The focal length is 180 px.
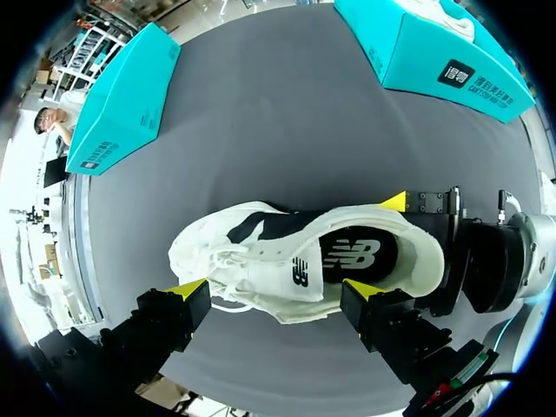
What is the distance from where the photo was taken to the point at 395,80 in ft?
0.52

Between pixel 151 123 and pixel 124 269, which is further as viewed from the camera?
pixel 124 269

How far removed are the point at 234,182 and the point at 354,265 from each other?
0.18m

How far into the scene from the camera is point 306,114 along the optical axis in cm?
21.2

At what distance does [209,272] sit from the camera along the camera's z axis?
0.519 ft

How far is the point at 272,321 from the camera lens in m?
0.23

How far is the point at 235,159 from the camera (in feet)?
0.78

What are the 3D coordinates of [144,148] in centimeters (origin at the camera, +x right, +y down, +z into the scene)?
(-27.7, -13.6, 29.5)

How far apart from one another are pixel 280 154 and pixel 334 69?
0.16 metres

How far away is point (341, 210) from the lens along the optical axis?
140 mm

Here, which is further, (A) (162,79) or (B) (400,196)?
(A) (162,79)

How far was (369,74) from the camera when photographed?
0.610ft

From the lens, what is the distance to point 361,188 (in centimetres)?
19.7

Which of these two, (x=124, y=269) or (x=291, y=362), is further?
(x=124, y=269)

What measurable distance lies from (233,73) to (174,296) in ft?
1.07

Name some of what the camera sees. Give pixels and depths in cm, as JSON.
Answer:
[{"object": "black insole", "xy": [356, 254], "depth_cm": 16.4}, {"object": "white knit running shoe", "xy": [253, 255], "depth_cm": 13.0}, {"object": "dark grey table", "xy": [287, 114], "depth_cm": 21.9}]

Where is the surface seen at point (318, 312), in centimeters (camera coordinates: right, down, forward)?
(3.3, 7.9, 12.9)

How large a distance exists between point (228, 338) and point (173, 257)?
165 mm
